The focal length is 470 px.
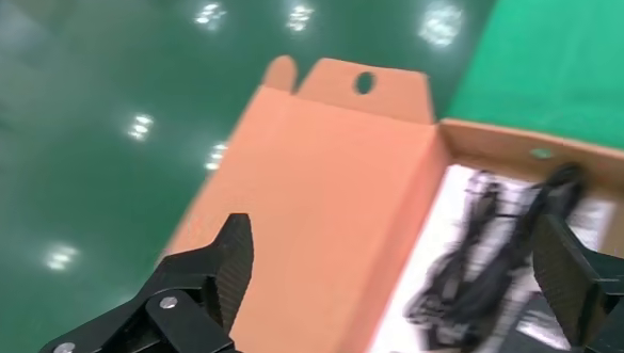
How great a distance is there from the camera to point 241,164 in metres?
0.519

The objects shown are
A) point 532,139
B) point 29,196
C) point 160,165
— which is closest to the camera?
point 532,139

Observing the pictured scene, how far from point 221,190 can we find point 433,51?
0.270m

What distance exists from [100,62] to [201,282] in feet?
2.711

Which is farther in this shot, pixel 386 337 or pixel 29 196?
pixel 29 196

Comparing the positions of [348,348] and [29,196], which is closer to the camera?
[348,348]

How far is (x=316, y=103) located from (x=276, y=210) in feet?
0.400

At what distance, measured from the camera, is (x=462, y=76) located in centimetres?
45.4

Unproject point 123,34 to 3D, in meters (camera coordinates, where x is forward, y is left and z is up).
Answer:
(0.843, 0.316, 0.240)

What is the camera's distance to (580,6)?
41.4cm

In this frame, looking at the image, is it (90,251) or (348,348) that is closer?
(348,348)

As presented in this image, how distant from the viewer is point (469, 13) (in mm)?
477

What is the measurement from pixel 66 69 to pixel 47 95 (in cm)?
5.8

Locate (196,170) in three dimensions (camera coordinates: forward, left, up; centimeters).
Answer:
(58.8, 13.8, 0.7)

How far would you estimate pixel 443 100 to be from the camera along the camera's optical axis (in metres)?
0.453

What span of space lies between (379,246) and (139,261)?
12.75 inches

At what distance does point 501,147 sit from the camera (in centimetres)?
38.4

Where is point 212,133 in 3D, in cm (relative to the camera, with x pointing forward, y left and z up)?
(59.8, 12.1, 5.2)

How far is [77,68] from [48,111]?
90 mm

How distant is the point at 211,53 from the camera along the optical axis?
67.1 centimetres

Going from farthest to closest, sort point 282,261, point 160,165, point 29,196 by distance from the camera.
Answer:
point 29,196, point 160,165, point 282,261

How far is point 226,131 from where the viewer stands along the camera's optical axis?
586 millimetres

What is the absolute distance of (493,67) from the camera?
43.9 centimetres
